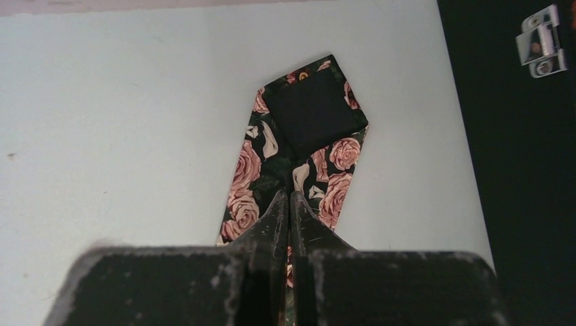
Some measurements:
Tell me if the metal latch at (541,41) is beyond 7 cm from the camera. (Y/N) Y
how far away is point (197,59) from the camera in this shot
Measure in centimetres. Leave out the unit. 19.6
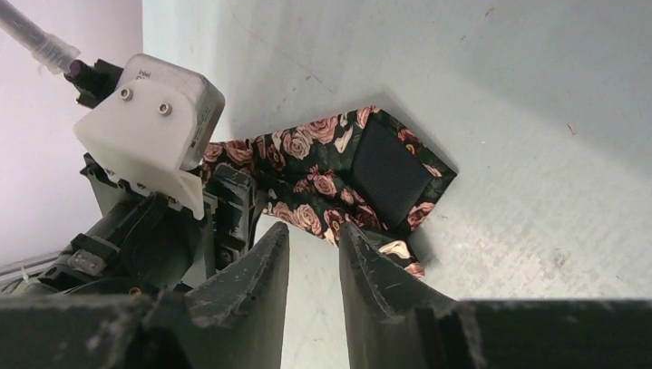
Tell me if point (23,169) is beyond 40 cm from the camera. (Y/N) Y
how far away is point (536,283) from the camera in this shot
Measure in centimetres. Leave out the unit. 16.9
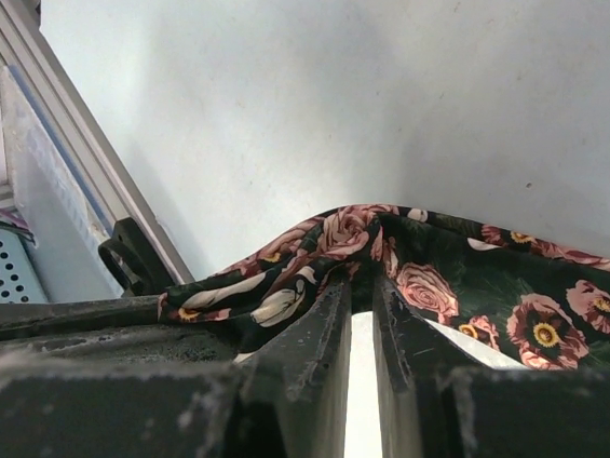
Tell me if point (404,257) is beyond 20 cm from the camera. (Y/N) N
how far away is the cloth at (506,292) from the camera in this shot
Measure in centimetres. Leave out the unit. 12.5
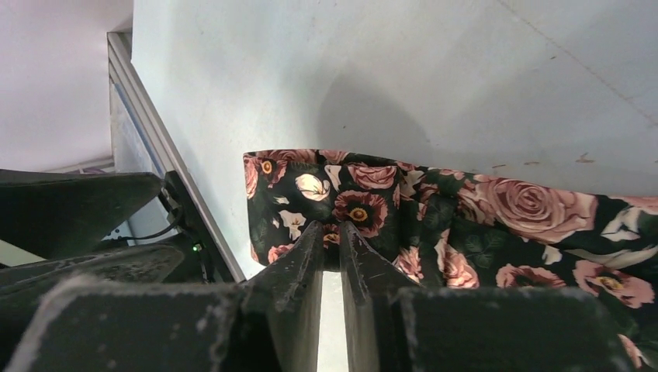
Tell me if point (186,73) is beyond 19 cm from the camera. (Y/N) Y
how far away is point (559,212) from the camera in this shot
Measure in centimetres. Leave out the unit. 10.6
